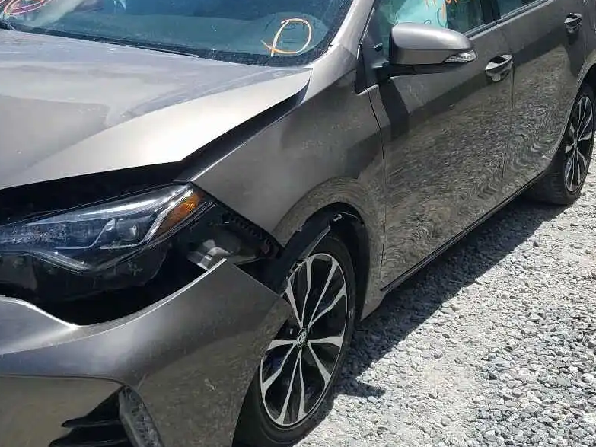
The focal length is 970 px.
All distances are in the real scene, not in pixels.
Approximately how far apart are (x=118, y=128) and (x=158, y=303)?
491mm

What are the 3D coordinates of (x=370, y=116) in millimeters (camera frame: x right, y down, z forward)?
(240, -362, 3285)

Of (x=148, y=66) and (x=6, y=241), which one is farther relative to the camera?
(x=148, y=66)

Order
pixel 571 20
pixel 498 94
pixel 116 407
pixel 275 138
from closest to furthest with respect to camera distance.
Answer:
pixel 116 407, pixel 275 138, pixel 498 94, pixel 571 20

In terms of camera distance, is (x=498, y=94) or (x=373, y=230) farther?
(x=498, y=94)

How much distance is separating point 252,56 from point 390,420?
133 cm

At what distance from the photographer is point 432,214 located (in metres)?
3.83

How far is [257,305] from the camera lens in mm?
2684

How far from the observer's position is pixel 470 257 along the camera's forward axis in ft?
16.2

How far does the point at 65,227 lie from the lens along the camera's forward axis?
2414 mm

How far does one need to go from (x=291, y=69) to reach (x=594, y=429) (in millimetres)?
1613

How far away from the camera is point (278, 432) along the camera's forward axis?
303 centimetres

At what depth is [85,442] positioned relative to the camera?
240 cm

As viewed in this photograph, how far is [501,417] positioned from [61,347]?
1787 millimetres

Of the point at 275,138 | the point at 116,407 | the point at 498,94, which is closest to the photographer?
the point at 116,407

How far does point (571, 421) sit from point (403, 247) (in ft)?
2.66

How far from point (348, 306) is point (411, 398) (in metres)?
0.52

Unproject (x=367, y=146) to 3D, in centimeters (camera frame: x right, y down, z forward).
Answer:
(23, -26, 324)

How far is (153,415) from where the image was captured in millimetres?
2429

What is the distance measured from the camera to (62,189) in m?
2.48

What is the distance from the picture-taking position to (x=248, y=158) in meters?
2.74

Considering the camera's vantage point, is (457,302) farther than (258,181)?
Yes

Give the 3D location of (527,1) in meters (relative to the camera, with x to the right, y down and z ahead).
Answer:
(1.09, -1.07, 4.73)
